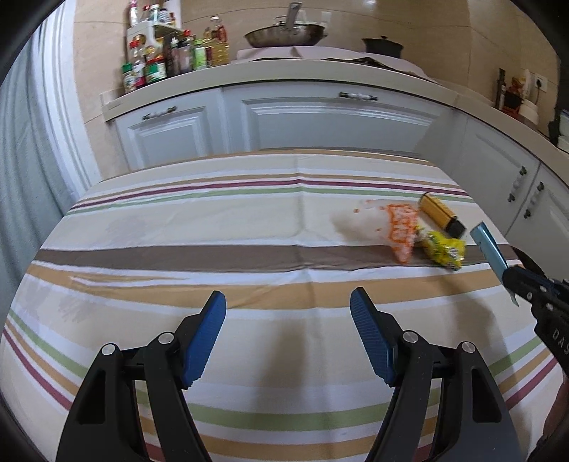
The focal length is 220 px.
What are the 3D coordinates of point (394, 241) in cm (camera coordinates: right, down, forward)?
(9.5, 0.3, 17.8)

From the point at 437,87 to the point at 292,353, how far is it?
32.49 inches

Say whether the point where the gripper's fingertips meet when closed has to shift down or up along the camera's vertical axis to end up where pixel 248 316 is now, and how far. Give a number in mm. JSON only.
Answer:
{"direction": "down", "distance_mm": 21}

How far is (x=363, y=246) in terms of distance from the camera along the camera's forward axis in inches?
7.72

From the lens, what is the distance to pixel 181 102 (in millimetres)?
490

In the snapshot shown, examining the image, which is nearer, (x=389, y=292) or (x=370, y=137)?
(x=389, y=292)

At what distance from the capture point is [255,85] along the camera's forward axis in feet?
1.622

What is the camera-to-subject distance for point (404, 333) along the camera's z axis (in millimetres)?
72

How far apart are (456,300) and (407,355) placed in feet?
0.441

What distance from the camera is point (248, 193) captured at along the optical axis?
267 mm

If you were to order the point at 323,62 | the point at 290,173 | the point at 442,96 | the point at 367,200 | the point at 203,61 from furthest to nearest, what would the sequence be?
the point at 203,61
the point at 442,96
the point at 323,62
the point at 290,173
the point at 367,200

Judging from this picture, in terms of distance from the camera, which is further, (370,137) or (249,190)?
(370,137)

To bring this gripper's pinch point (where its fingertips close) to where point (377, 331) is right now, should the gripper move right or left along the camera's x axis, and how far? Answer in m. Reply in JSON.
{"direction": "right", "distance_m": 0.037}

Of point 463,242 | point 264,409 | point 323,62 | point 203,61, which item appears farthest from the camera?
point 203,61

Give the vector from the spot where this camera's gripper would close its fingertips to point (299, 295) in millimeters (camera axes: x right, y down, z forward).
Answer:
(9, 8, 31)

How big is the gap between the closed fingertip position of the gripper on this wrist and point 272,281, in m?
0.042

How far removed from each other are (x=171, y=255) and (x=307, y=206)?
155 millimetres

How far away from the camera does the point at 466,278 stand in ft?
0.526

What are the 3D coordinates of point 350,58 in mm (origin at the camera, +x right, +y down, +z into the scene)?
(189, -542, 468)

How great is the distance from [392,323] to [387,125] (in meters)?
0.711

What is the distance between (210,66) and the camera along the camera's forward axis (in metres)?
0.628

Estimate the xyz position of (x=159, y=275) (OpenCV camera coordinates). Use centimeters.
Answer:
(-11.8, 3.4, 17.3)

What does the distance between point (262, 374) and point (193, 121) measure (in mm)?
665

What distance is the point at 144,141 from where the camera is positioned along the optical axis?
0.552m

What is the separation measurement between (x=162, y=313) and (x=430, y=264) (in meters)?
0.242

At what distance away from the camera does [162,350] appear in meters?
0.064

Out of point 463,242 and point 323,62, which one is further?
point 323,62
